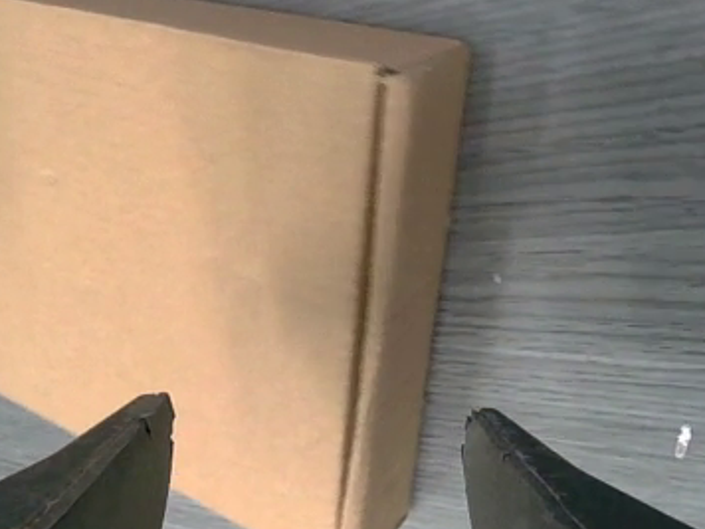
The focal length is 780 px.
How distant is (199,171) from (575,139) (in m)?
0.080

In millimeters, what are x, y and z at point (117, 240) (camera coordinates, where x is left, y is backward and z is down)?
(60, -197, -6)

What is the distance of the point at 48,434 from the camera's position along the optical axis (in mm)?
323

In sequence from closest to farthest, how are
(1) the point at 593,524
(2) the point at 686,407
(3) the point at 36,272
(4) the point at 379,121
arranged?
1. (1) the point at 593,524
2. (4) the point at 379,121
3. (2) the point at 686,407
4. (3) the point at 36,272

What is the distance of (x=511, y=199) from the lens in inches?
6.75

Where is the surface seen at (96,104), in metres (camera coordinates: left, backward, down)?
(0.061, -0.184, -0.038)

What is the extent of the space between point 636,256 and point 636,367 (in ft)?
0.083

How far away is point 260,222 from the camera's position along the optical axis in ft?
0.552

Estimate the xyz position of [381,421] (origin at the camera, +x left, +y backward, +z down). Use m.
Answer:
(-0.007, -0.179, 0.036)

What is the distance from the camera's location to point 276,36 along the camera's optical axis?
0.530 ft

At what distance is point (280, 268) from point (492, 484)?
7.0 cm

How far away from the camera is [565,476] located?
0.336ft

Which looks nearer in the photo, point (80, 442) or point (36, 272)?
point (80, 442)

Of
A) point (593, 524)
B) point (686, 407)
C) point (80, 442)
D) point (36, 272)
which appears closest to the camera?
point (593, 524)

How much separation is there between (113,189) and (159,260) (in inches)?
0.82

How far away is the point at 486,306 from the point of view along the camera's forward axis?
0.605 feet

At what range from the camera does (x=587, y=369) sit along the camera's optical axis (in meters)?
0.175

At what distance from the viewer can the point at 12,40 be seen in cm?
19.4

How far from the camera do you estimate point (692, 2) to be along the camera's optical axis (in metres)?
0.141

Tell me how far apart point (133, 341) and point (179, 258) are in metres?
0.036

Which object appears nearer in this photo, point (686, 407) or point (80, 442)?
point (80, 442)

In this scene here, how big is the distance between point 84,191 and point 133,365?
49 millimetres

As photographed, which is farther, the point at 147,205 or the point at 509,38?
the point at 147,205
